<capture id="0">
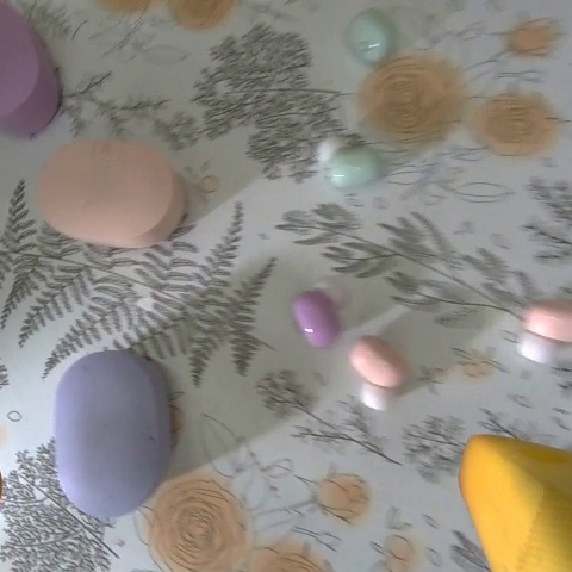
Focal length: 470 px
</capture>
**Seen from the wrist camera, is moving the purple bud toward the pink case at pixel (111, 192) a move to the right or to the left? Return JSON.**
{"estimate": "left"}

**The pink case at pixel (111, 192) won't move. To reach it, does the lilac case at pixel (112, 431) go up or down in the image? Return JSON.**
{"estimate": "up"}

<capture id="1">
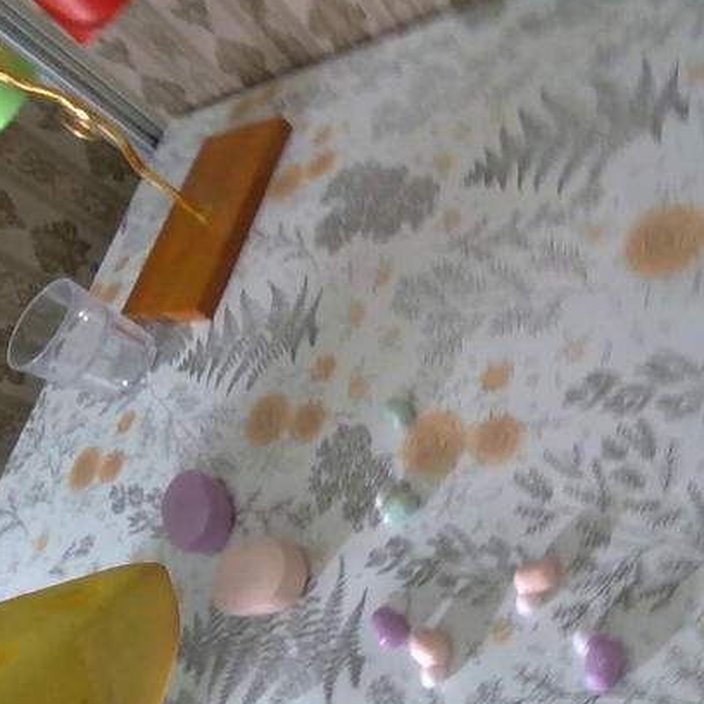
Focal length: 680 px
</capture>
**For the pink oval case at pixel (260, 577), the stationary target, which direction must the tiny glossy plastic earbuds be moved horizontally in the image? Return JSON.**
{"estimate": "left"}

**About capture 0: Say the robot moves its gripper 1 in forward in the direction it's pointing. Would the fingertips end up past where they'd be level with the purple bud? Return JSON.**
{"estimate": false}

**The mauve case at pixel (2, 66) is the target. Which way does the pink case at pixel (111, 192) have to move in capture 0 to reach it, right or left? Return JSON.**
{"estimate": "left"}

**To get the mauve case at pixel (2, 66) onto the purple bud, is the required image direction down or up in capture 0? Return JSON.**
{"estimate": "down"}

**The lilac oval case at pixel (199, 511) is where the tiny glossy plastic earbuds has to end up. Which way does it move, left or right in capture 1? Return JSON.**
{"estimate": "left"}

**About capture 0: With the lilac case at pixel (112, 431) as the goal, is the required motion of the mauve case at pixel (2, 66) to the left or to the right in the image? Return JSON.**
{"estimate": "right"}

